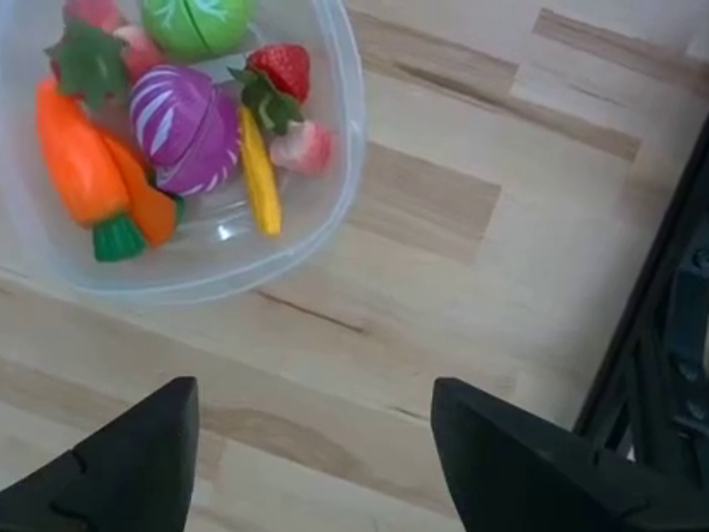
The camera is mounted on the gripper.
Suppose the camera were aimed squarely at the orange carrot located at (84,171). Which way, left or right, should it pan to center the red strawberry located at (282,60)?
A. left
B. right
B. right
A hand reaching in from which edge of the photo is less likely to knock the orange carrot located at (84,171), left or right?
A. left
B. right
B. right
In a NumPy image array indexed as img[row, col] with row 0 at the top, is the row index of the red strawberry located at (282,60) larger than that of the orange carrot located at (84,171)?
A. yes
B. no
B. no
